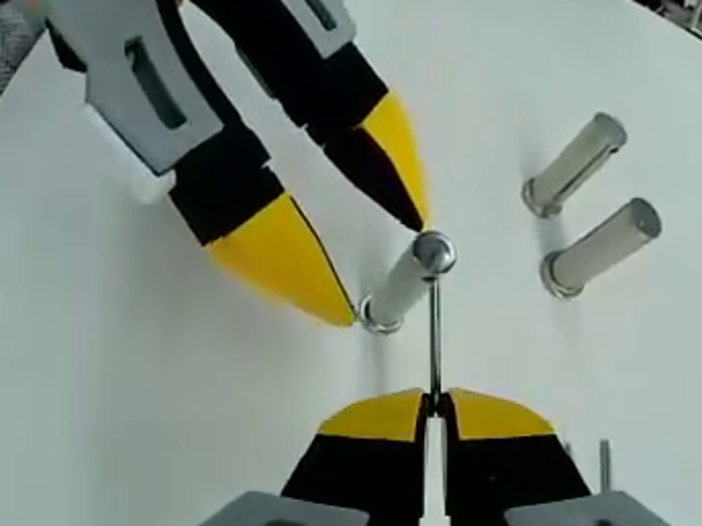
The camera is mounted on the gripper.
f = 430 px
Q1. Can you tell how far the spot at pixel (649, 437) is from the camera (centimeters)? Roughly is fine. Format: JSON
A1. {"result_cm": 17}

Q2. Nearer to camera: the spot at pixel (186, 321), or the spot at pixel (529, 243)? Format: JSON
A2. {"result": "spot at pixel (186, 321)"}

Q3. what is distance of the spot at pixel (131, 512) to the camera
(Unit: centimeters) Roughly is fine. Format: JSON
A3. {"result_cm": 13}

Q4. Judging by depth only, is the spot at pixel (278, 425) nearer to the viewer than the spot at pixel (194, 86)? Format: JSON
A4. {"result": false}

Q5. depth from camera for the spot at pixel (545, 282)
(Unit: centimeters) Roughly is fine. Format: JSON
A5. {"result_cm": 20}

